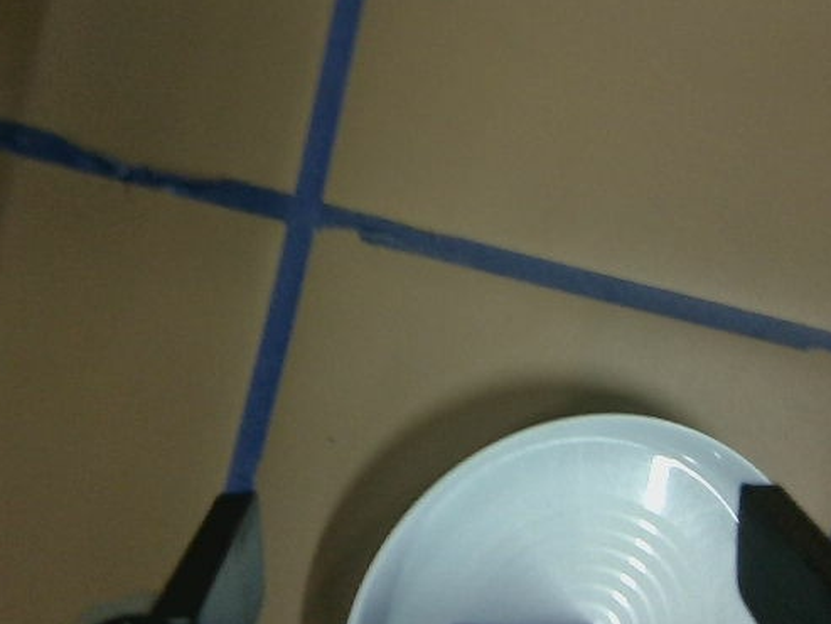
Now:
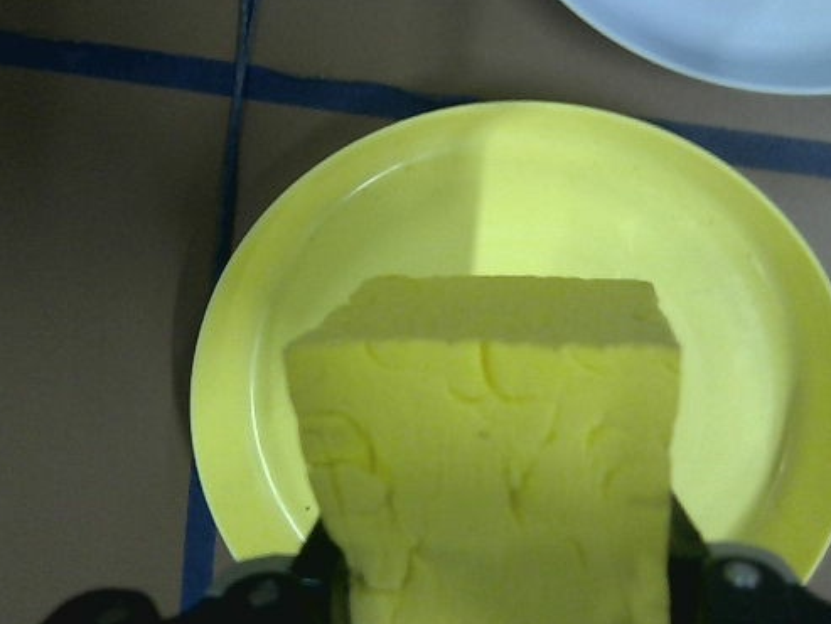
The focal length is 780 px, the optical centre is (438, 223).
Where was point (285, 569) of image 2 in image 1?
on the gripper
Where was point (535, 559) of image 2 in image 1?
out of view
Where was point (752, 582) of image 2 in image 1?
on the gripper
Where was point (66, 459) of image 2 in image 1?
out of view
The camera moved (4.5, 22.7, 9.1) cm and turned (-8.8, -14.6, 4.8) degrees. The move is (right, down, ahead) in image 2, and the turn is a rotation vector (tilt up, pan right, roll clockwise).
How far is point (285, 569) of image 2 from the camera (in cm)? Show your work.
Same point in image 1: it moves with the camera, so can't triangulate
Depth by eye ≈ 11.5 cm
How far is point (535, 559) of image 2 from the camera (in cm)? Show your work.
Same point in image 1: out of view, so can't triangulate
Depth by eye ≈ 11.8 cm
